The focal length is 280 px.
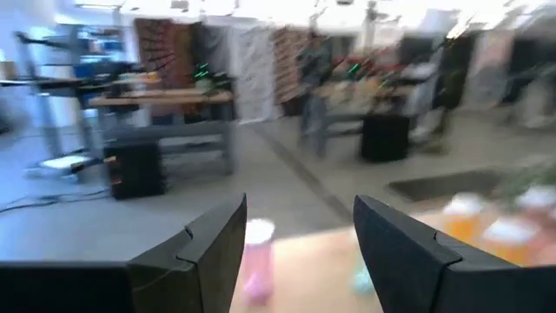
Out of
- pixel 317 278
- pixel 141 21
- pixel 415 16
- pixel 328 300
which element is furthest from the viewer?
pixel 415 16

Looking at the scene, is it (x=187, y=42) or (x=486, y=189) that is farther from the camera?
(x=187, y=42)

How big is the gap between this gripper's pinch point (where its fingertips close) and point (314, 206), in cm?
231.7

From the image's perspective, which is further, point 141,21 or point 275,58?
point 275,58

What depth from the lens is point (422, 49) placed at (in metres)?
3.48

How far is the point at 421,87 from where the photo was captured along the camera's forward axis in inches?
145.87

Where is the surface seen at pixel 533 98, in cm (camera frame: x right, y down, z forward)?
(396.4, -93.6, 434.1)

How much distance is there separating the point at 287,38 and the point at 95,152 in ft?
9.93

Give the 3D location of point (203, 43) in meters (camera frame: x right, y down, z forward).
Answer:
(-0.896, -1.354, 3.306)

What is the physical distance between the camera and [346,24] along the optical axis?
375.8 centimetres

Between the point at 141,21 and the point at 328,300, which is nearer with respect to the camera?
the point at 328,300

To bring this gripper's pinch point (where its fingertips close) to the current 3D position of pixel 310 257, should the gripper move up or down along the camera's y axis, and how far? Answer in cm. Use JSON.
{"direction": "down", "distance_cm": 8.0}

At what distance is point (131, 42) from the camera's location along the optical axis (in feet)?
10.03

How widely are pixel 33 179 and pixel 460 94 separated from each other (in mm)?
5214

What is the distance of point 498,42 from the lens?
4400 millimetres

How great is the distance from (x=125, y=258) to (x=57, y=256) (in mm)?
447

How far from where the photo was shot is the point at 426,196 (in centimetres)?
252.2

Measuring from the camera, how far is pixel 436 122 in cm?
392.0

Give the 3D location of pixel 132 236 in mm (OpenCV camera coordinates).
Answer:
(-1045, 549, 1984)

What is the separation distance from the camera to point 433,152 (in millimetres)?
3605

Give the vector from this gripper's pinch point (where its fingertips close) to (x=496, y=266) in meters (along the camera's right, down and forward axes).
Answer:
(0.035, 0.003, -0.051)

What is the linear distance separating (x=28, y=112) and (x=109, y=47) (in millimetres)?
2241

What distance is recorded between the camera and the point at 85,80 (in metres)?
2.77

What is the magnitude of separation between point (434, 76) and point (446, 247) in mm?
4243

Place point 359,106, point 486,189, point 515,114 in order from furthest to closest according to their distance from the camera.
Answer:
1. point 515,114
2. point 359,106
3. point 486,189

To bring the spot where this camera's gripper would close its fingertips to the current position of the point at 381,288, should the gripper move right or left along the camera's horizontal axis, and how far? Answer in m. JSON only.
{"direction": "right", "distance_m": 0.021}

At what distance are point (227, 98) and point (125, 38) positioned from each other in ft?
4.87
